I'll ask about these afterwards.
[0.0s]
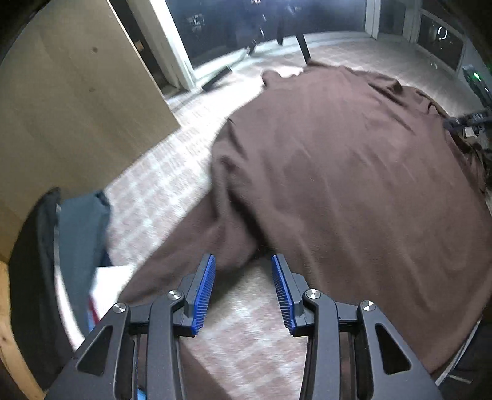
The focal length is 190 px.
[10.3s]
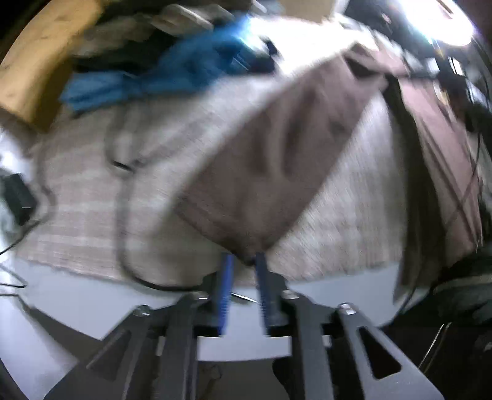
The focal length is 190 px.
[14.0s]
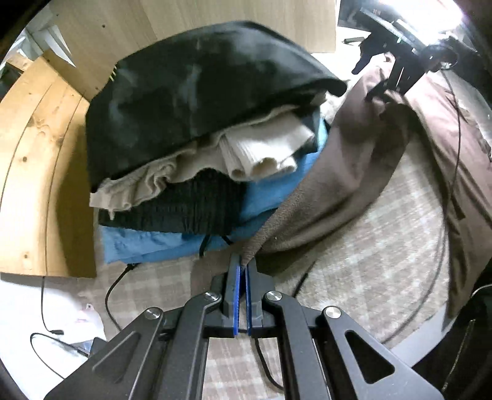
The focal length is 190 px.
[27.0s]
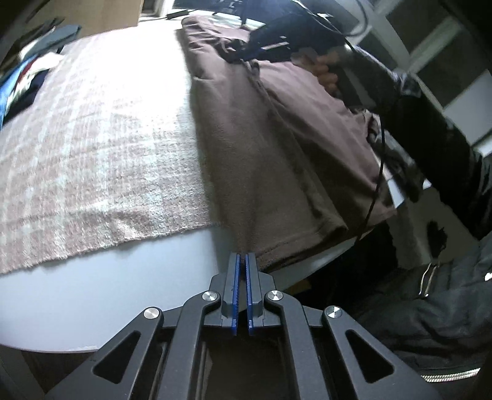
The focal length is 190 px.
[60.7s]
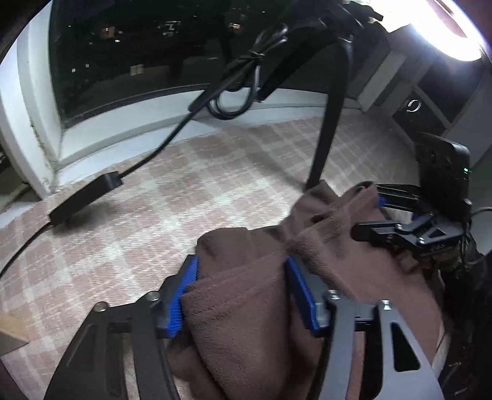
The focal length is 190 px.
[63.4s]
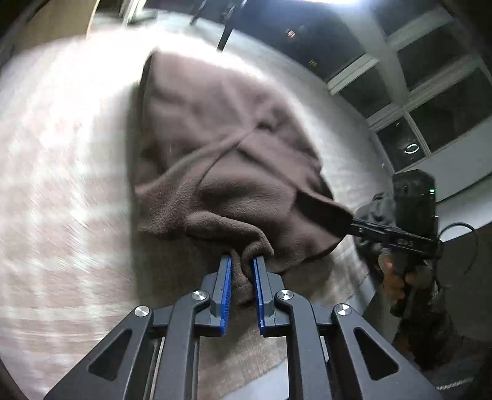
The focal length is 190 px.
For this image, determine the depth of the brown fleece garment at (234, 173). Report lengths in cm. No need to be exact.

Approx. 13 cm.

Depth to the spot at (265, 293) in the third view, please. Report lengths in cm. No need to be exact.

Approx. 8 cm.

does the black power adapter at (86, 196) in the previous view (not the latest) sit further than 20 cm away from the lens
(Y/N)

N.

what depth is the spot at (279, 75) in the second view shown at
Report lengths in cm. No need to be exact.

Approx. 20 cm.

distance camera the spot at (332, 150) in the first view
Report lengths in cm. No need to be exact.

Approx. 20 cm.

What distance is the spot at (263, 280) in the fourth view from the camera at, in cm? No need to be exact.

Approx. 9 cm.

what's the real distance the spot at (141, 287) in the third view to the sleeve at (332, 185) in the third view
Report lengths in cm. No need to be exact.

Approx. 25 cm.

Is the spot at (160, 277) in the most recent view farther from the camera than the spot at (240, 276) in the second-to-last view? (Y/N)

Y.

